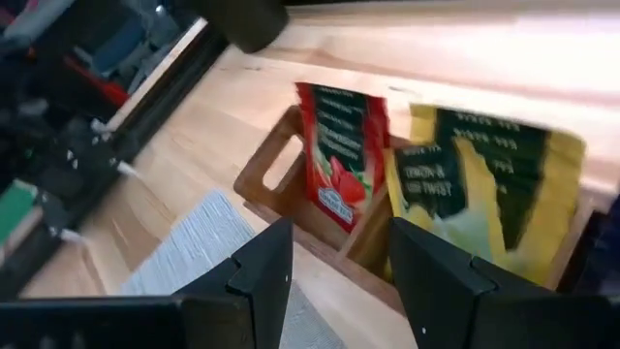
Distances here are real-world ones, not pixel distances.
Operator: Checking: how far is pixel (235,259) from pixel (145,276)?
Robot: I get 272 millimetres.
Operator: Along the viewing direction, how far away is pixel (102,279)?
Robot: 324 millimetres or so.
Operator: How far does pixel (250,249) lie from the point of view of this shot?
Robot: Depth: 78 millimetres.
